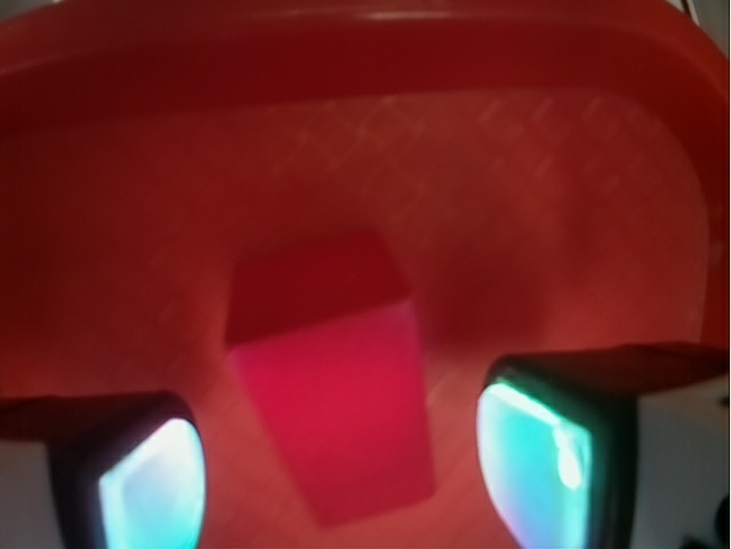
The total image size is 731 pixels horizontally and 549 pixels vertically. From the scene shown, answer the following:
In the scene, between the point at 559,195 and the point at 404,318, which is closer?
the point at 404,318

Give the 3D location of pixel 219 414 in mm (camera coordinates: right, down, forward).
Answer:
(-32, 33, 92)

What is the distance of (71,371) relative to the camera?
88mm

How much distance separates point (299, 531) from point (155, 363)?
6.0 cm

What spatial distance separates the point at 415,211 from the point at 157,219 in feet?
0.20

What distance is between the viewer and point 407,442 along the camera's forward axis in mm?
81

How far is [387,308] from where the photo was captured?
0.07 metres

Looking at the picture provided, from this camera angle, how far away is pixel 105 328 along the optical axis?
8.8cm

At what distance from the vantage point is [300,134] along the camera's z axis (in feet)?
0.28

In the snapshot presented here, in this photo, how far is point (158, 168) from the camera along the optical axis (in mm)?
82

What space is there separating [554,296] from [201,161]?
0.09m

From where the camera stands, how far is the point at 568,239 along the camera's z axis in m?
0.09

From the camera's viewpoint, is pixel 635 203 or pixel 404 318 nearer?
pixel 404 318

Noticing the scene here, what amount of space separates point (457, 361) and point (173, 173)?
8.2cm

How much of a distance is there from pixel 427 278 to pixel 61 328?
0.09m

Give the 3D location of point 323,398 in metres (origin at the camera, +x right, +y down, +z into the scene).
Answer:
(-0.005, 0.023, 0.073)

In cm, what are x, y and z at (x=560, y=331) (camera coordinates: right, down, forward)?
(5.3, 1.3, 9.2)

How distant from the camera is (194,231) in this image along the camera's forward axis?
0.09 m

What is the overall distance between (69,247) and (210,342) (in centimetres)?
3.9

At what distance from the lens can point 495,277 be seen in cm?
9.5
